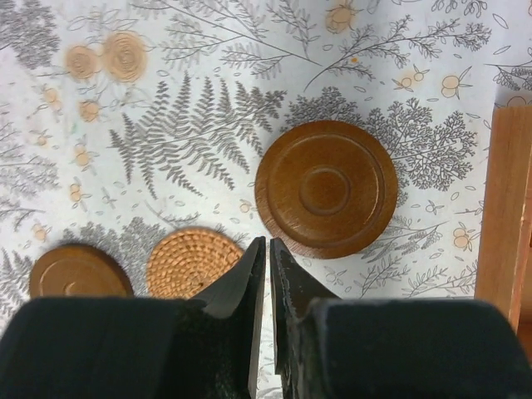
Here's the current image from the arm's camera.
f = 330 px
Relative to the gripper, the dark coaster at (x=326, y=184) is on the right.
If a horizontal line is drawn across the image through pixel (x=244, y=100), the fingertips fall below it.
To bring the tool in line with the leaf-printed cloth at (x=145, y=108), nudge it left.
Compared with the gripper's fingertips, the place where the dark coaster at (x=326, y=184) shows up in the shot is higher.
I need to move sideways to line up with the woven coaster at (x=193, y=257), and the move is 6.7 centimetres to the left.
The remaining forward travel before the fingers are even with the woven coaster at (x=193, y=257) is 6.8 centimetres.
